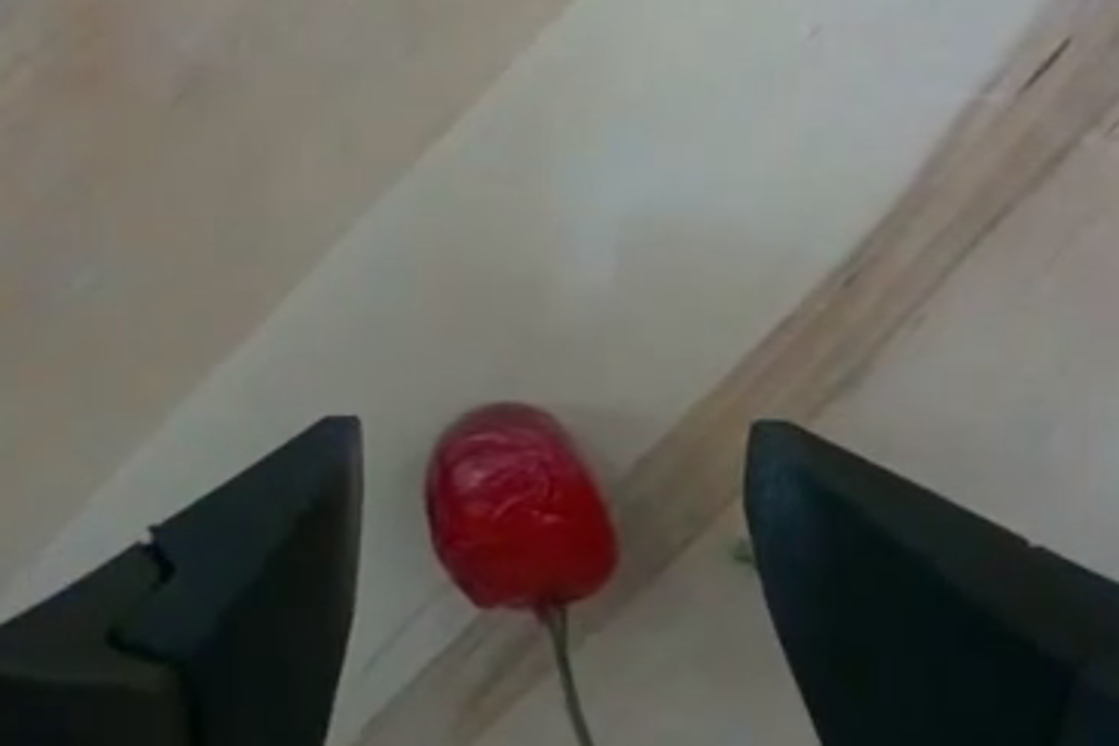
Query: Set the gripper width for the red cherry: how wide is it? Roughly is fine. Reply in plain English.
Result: Edge to edge, the red cherry spans 19 millimetres.
